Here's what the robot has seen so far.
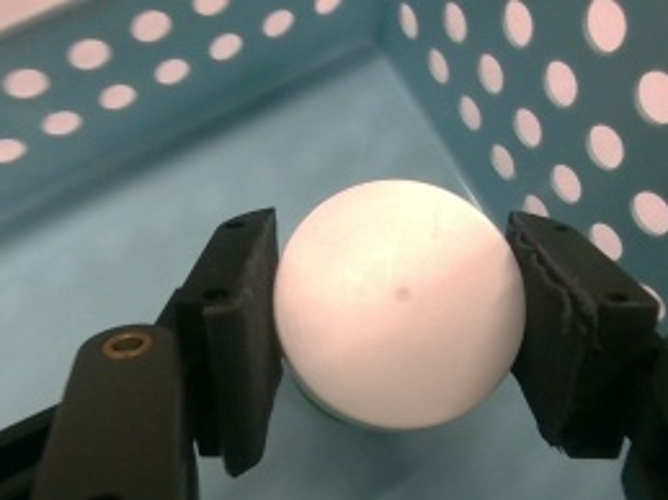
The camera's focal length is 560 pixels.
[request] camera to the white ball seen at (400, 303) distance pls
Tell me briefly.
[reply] 8.0 cm, roughly.
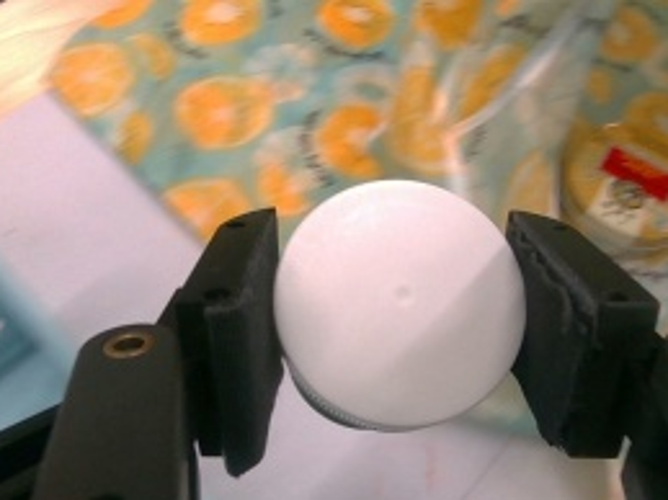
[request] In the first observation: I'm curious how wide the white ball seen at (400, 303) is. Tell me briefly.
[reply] Maybe 3.9 cm.
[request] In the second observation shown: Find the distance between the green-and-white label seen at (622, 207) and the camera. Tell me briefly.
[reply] About 26.8 cm from the camera.
